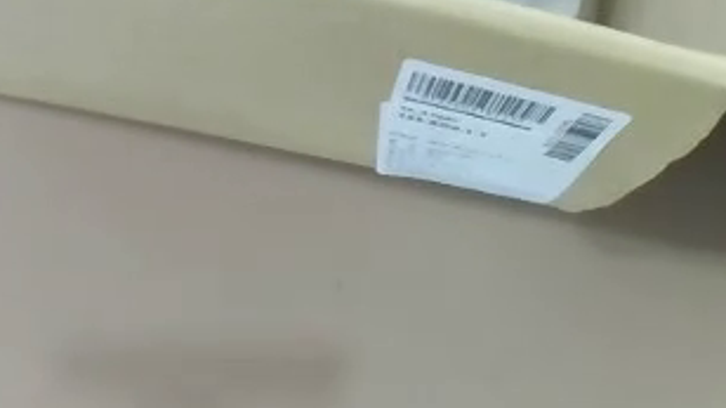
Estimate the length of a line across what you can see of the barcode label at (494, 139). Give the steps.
Actual size ≈ 5.3 cm
Opposite edges: (381, 112), (596, 165)
Size in pixels = √((596 − 381)² + (165 − 112)²) = 221 px
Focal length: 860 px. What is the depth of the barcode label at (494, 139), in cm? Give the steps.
Distance from the camera = focal length × actual size / size in pixels = 860 × 5.3 / 221 = 20.6 cm
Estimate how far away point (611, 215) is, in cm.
27.5
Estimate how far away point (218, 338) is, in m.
0.243
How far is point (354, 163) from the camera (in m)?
0.251
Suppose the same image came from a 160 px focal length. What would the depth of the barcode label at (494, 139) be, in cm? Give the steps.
Distance from the camera = focal length × actual size / size in pixels = 160 × 5.3 / 221 = 3.8 cm
